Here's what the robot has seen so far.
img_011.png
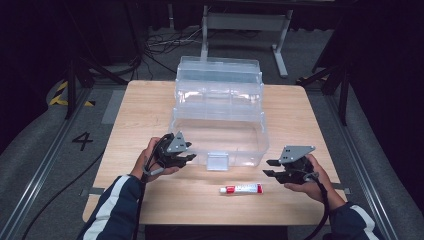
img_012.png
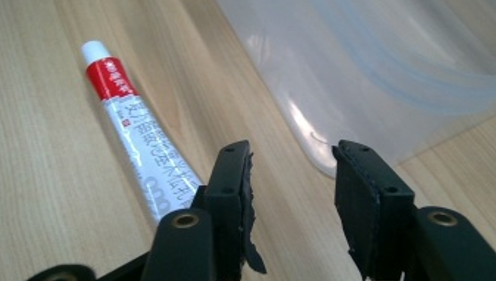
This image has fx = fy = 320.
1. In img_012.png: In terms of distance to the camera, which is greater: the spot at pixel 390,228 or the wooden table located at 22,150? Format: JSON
{"estimate": "wooden table located at 22,150"}
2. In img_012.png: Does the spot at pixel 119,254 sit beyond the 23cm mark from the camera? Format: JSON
{"estimate": false}
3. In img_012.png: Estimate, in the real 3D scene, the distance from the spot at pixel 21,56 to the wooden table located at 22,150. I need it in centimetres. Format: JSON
{"estimate_cm": 6.5}
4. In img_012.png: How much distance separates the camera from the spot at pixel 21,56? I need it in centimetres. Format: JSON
{"estimate_cm": 20.5}
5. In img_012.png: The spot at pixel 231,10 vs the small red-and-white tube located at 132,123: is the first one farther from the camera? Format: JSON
{"estimate": true}
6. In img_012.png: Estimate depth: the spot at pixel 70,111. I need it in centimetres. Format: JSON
{"estimate_cm": 19.2}
